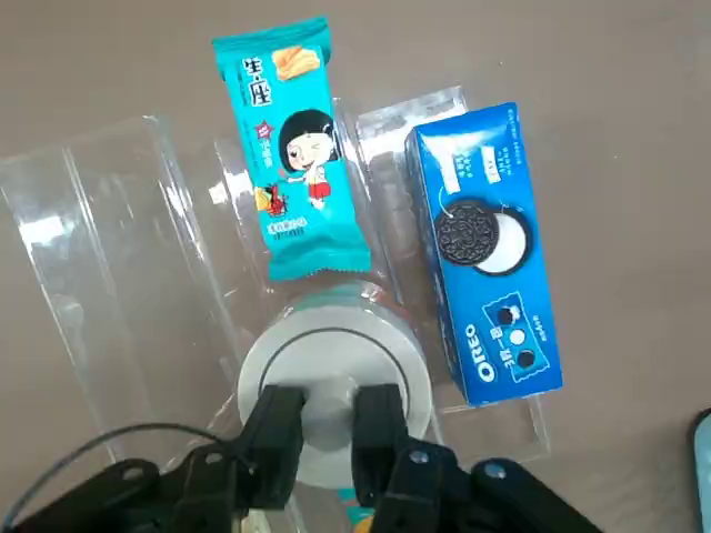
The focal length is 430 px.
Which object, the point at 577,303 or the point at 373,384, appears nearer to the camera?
the point at 373,384

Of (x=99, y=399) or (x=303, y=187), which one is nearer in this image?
(x=303, y=187)

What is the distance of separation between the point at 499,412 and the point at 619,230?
17.6cm

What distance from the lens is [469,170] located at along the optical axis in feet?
0.812

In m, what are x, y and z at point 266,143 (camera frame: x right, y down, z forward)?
(-0.044, -0.061, 0.205)

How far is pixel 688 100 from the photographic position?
0.325 metres

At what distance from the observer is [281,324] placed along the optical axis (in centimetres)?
16.9

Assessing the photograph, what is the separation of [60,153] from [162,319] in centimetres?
14.9

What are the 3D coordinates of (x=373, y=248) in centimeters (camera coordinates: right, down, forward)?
(1.2, -1.8, 33.7)

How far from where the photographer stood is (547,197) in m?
0.334

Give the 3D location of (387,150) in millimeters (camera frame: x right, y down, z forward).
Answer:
(22, -92, 328)

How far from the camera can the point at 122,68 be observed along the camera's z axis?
0.319m

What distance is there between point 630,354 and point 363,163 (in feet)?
0.883

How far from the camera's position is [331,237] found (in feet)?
0.704

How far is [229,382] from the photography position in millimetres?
354

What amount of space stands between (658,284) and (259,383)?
1.093 feet

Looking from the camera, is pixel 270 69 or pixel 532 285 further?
pixel 532 285

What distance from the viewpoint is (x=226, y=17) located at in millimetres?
315

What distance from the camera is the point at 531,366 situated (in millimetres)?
263

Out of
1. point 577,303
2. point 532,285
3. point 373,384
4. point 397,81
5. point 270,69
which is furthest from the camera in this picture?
point 577,303

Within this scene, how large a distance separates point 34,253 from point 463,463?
391 mm

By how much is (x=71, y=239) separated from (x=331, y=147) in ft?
0.833

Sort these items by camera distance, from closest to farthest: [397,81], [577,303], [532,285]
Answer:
[532,285], [397,81], [577,303]
